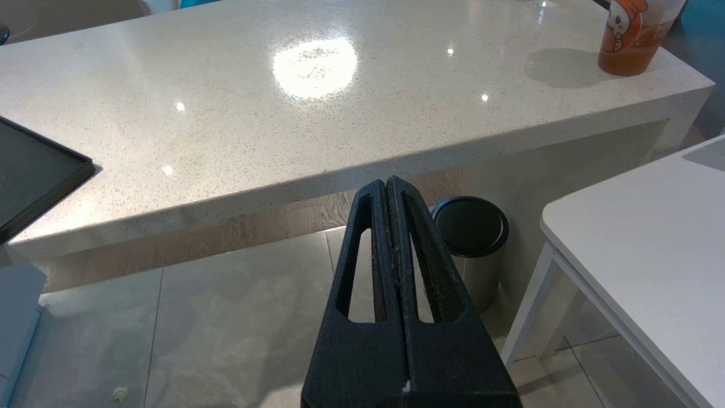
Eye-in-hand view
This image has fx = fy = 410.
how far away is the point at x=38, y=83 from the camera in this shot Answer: approximately 70.5 cm
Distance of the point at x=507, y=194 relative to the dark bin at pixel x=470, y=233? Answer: approximately 14.1 cm
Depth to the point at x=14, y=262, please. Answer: approximately 47.7 cm
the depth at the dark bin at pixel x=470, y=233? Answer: approximately 104.5 cm
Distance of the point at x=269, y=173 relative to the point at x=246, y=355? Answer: approximately 88.1 cm
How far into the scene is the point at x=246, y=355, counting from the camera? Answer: approximately 118.9 cm
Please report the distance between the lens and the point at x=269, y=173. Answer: approximately 48.7 cm
